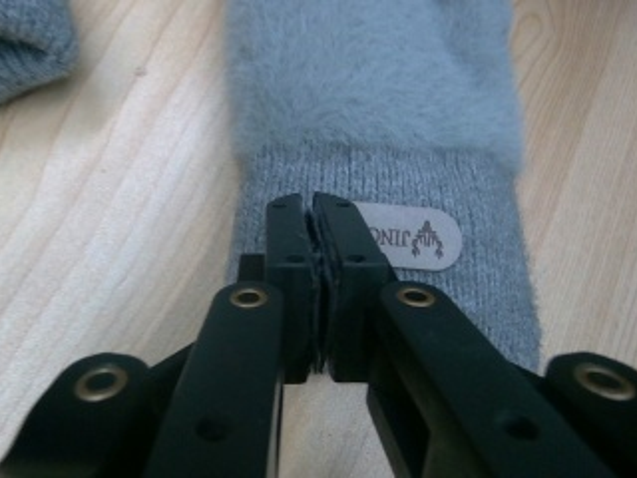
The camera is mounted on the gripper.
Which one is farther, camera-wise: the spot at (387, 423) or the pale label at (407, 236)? The pale label at (407, 236)
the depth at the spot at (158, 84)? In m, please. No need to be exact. 0.15m
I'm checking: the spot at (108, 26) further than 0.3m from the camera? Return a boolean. False
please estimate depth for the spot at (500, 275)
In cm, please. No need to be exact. 12cm
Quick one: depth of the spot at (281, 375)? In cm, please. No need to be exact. 7cm
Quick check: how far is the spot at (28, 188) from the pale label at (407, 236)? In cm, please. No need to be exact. 12cm
